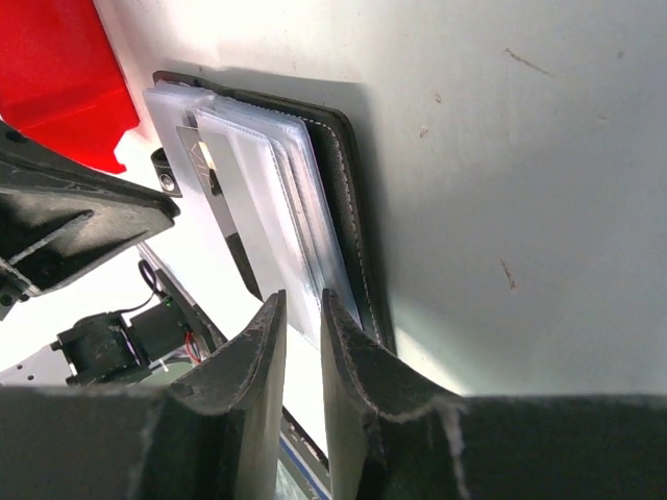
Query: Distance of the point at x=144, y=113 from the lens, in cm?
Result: The point at x=144, y=113 sits about 28.9 centimeters away.
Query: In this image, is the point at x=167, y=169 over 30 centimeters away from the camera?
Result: nope
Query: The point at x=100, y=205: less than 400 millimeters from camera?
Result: yep
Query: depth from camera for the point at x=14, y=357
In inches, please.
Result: 29.1 inches or so.
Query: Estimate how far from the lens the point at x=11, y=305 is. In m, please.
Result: It's about 0.207 meters away.
